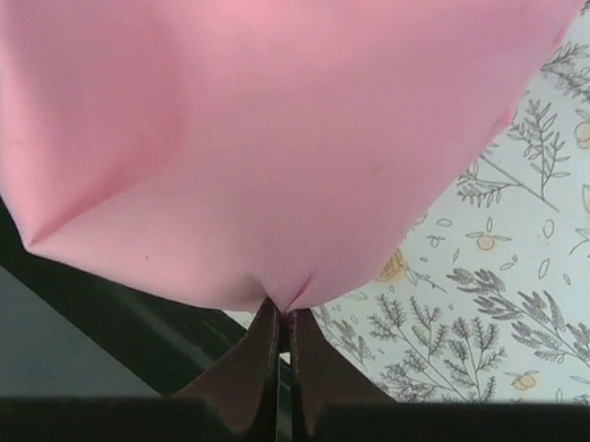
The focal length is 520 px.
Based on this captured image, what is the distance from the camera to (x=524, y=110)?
10.32 inches

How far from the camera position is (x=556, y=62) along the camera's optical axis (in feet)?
0.82

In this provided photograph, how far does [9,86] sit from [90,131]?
0.086 feet

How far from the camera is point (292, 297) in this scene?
0.13 m

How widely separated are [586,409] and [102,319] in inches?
17.50

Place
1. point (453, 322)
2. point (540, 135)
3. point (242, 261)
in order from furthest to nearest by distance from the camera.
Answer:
point (453, 322) → point (540, 135) → point (242, 261)

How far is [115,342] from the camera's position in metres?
0.44

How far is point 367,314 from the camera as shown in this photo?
0.34 metres

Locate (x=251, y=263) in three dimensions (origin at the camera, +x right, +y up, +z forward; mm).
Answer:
(-12, -11, 140)

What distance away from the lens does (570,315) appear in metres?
0.30

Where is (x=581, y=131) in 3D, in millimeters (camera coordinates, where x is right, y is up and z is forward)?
(142, 44, 257)

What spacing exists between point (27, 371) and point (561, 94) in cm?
51.4

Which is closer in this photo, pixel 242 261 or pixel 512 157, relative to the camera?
pixel 242 261

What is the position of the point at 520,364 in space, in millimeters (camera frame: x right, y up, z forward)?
(140, -90, 319)

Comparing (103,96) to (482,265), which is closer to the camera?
(103,96)

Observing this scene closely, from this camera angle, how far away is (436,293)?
0.32m

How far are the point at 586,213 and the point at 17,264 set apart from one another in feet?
1.41

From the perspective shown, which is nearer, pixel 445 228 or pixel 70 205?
pixel 70 205

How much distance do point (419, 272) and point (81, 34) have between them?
0.23m

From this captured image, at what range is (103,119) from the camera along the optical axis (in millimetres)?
173

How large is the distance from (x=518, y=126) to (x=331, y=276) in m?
0.17

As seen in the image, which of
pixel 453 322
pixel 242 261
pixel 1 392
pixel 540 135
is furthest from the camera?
pixel 1 392

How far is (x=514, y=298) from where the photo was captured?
304 millimetres
